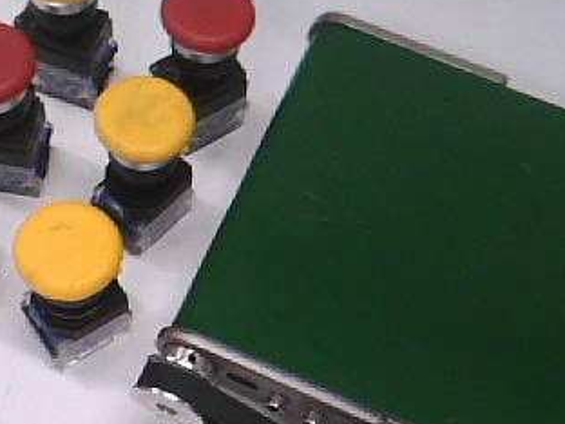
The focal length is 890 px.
Prompt: For the yellow button at 66,247 to end up at the red button at 207,11, does it shift right or left?
Response: Right.

Prompt: Regarding the picture, is the red button at 207,11 down or up from the yellow button at 66,247?
Response: Up.

Prompt: Does the yellow button at 66,247 measure over 2 centimeters across?
Response: Yes.

